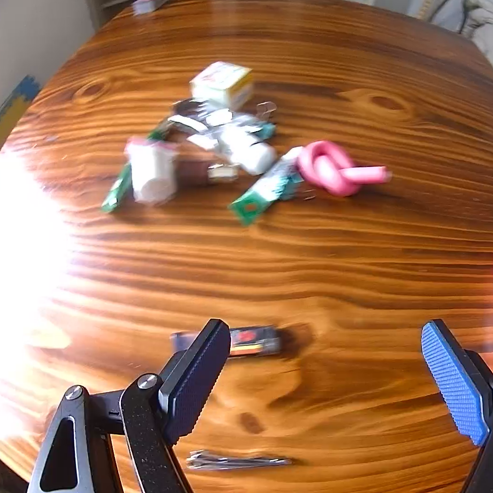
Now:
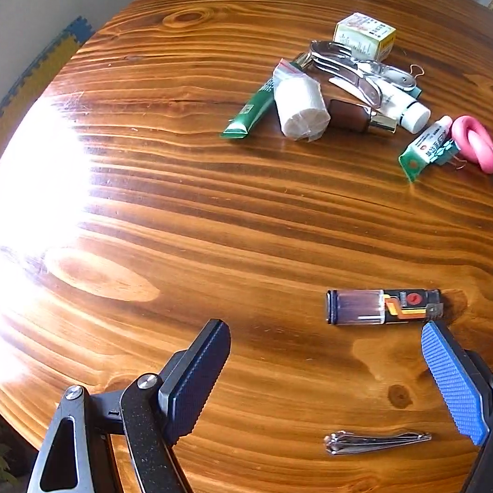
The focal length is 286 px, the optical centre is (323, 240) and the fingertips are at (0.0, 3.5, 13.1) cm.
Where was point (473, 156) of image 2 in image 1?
[320, 182]
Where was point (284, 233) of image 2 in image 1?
[145, 287]
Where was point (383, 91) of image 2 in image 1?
[224, 141]
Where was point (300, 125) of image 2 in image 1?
[149, 193]
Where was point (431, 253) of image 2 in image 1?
[272, 289]
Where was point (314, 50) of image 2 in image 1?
[174, 113]
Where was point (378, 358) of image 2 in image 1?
[225, 388]
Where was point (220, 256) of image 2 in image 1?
[103, 310]
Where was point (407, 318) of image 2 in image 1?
[243, 354]
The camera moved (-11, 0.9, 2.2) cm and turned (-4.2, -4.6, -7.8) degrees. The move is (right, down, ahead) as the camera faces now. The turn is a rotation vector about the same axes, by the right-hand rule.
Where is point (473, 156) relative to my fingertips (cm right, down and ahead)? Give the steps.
Match in image 1: (320, 182)
Lens distortion: too large to triangulate
Depth by eye ≈ 22.6 cm
Right of the camera ≈ 13.6 cm
Down from the camera ≈ -7.7 cm
Offset = (right, down, depth) - fingertips = (13.6, -7.7, 22.6) - (0.0, 3.5, 13.1) = (13.6, -11.2, 9.5) cm
Would closing now pinch that exact spot? no
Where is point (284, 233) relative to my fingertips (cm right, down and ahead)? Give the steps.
Match in image 1: (145, 287)
Lens distortion: too large to triangulate
Depth by eye ≈ 19.6 cm
Right of the camera = (x - centre x) * depth / focal length = (284 - 323) * 19.6 / 286 = -2.7 cm
Down from the camera = (y - centre y) * depth / focal length = (233 - 240) * 19.6 / 286 = -0.5 cm
Offset = (right, down, depth) - fingertips = (-2.7, -0.5, 19.6) - (0.0, 3.5, 13.1) = (-2.7, -4.0, 6.5) cm
Would closing now pinch that exact spot? no
